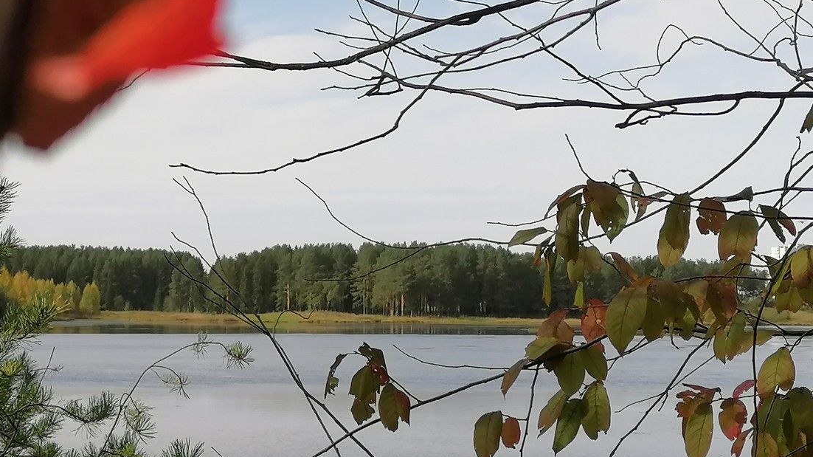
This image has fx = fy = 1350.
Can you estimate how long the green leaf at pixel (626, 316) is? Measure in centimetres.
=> 7 centimetres.
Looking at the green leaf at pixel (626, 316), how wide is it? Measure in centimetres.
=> 4 centimetres.
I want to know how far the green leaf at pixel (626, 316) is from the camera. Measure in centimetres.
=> 144 centimetres.
